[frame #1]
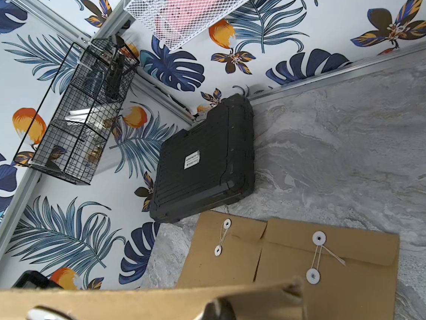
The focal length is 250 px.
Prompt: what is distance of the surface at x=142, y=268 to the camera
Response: Close to 860 millimeters.

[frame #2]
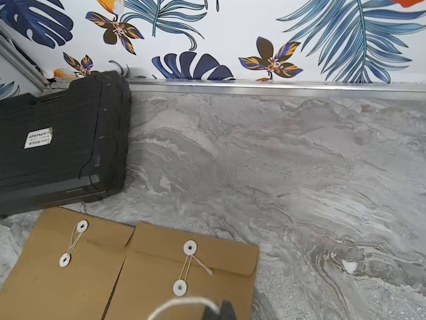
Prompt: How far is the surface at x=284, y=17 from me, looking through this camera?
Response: That's 467 millimeters.

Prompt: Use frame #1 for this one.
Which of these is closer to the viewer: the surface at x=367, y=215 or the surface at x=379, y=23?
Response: Pretty sure it's the surface at x=367, y=215.

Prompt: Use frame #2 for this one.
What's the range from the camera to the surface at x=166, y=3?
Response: The surface at x=166, y=3 sits about 506 millimeters away.

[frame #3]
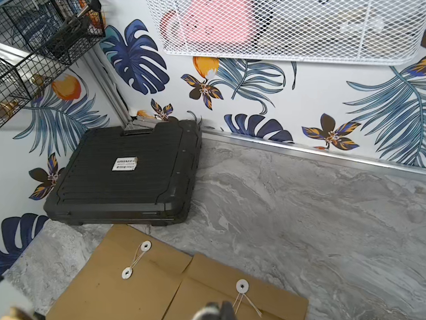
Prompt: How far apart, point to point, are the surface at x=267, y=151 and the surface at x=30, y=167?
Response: Around 642 millimeters, point to point.

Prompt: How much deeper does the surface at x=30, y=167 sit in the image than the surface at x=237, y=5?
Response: Close to 311 millimeters.

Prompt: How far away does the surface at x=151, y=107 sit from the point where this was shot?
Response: 881 millimeters or so.

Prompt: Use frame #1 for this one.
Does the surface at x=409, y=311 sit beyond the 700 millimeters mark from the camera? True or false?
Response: False.

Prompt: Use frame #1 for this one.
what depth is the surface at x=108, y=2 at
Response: It's 633 millimeters away.

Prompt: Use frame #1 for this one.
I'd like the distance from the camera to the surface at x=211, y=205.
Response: That's 659 millimeters.

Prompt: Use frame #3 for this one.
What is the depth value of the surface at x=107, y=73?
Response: Close to 851 millimeters.

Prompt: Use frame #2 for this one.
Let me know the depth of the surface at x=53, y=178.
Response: Close to 495 millimeters.

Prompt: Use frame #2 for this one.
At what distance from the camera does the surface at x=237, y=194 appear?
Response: Maybe 475 millimeters.

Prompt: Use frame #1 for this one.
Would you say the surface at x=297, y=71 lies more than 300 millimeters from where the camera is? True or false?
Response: True.

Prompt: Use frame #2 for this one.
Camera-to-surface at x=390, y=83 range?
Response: Around 518 millimeters.

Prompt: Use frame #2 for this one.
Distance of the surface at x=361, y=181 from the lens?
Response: Approximately 432 millimeters.

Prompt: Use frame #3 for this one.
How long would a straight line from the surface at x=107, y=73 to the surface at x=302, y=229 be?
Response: About 746 millimeters apart.

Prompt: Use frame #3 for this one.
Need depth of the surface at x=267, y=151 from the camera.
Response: That's 683 millimeters.

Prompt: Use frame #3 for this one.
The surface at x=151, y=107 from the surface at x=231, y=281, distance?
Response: Around 607 millimeters.

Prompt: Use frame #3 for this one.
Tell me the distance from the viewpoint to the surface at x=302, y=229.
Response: 524 millimeters or so.

